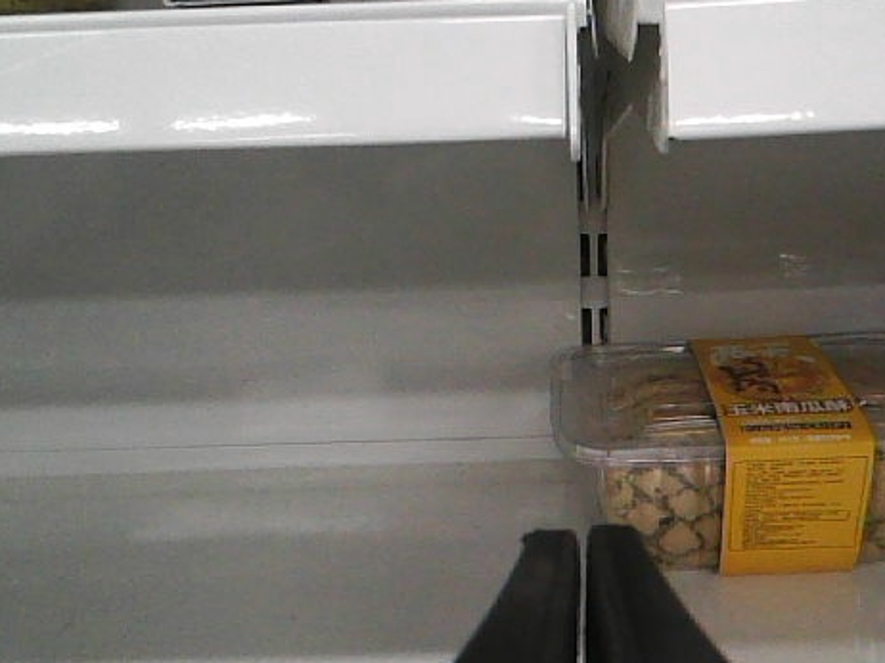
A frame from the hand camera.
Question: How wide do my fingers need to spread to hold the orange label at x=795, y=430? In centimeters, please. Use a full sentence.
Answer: The orange label at x=795, y=430 is roughly 7.1 centimeters across.

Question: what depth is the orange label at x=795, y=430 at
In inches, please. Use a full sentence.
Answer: The z-distance from the camera to the orange label at x=795, y=430 is 18.4 inches.

